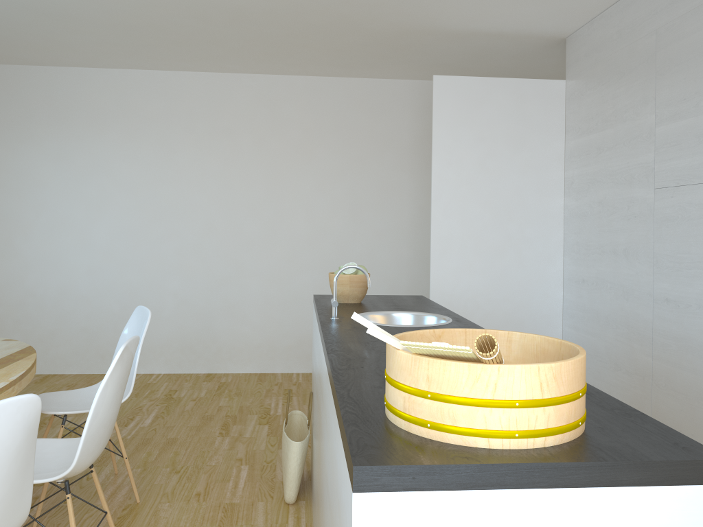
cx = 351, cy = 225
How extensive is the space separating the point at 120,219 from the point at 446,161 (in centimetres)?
296

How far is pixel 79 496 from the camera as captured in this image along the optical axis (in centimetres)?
293

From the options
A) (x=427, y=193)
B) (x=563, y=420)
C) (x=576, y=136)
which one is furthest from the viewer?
(x=427, y=193)

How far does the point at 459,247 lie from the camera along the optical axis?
168 inches

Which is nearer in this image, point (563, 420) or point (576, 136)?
point (563, 420)

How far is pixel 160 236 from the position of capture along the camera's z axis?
5413 millimetres

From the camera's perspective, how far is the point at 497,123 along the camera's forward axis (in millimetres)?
4297

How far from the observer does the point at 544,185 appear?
14.2 feet

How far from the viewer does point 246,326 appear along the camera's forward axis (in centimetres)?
547

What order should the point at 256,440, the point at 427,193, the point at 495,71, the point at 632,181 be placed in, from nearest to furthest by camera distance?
the point at 632,181
the point at 256,440
the point at 495,71
the point at 427,193

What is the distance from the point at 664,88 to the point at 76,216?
15.2 ft

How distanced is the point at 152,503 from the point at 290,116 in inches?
139

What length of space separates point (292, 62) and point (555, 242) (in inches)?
101

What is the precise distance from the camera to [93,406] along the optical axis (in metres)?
2.01

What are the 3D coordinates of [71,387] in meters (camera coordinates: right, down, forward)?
(-2.26, 1.31, 4.90)

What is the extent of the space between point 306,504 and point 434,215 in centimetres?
211

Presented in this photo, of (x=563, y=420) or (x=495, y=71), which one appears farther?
(x=495, y=71)

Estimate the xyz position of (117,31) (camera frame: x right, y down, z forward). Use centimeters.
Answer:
(-169, -139, 437)

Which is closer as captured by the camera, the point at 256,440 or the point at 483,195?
the point at 256,440

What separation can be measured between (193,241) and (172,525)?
308 centimetres

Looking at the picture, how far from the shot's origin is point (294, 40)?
4.51 metres

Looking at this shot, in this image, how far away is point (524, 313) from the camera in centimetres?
430

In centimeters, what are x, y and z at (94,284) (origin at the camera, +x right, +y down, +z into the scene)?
(-227, 52, 536)
